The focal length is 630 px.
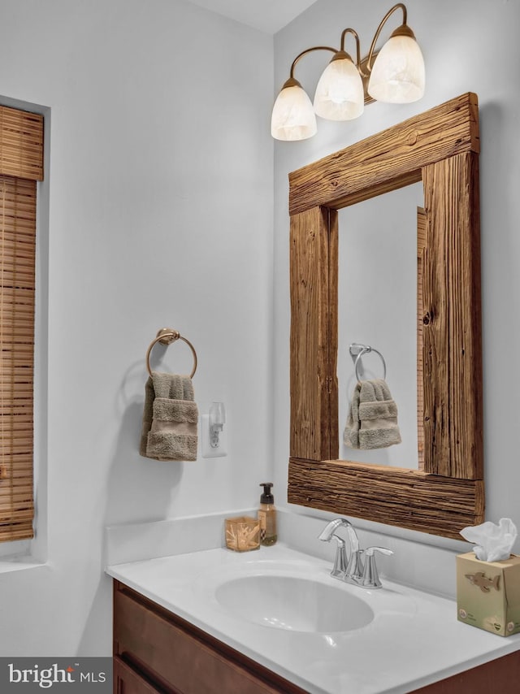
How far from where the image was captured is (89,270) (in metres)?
1.77

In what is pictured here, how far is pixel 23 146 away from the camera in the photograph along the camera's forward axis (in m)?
1.71

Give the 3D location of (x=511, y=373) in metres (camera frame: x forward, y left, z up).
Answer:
(1.39, -0.55, -0.06)

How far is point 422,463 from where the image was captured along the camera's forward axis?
5.09ft

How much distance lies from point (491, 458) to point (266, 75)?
146 cm

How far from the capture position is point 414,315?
1.61 meters

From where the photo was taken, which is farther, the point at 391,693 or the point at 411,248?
the point at 411,248

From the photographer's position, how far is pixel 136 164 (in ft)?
6.13

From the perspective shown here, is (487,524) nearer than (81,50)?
Yes

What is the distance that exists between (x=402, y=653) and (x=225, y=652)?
1.20ft

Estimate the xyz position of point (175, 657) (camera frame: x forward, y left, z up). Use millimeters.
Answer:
(1440, 193, -706)

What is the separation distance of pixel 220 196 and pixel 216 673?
4.47ft

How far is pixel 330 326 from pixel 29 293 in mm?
856

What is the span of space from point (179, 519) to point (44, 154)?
1.11 meters

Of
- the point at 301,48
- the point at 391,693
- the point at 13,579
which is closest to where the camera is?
the point at 391,693

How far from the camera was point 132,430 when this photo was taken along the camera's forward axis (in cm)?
182

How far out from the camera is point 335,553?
1.79 metres

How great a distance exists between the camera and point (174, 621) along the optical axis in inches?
58.1

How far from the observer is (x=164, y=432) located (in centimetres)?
175

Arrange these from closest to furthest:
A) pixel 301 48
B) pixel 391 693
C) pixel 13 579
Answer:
pixel 391 693 → pixel 13 579 → pixel 301 48

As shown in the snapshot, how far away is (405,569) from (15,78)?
1.62 meters

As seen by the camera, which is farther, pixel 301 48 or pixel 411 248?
pixel 301 48

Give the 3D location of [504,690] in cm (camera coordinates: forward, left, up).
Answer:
(122, -47, -66)
